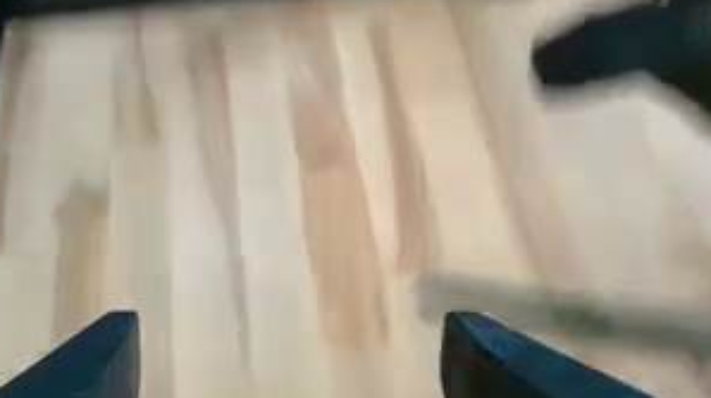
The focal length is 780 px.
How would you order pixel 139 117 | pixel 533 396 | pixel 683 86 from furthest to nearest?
pixel 139 117
pixel 683 86
pixel 533 396

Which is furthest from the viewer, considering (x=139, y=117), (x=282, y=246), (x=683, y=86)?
(x=139, y=117)

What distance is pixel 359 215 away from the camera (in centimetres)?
54.1

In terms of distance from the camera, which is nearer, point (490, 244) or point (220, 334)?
point (220, 334)

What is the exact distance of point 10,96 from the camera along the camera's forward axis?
1.951 feet

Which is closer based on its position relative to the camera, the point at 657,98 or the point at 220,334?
the point at 220,334

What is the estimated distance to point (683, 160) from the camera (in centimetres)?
58.5

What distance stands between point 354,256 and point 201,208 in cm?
11.2

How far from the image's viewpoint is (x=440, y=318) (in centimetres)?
49.6

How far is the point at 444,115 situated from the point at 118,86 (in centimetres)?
25.8

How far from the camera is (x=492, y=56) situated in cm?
64.2

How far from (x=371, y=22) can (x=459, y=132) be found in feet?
0.45

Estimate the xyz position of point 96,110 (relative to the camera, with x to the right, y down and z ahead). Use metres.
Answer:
(-0.204, -0.070, 0.589)

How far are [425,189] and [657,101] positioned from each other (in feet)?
0.65

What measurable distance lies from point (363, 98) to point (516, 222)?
15.2 centimetres

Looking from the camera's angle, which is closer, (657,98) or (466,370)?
(466,370)

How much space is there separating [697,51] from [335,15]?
377 millimetres

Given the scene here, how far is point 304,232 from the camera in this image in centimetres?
53.0

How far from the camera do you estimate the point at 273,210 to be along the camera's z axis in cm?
54.0

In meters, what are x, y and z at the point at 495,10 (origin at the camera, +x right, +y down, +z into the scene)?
(0.113, -0.157, 0.675)

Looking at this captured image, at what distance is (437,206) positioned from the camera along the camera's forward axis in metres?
0.55

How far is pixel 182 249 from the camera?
516 mm

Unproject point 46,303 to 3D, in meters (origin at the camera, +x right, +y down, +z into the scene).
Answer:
(-0.203, 0.069, 0.484)
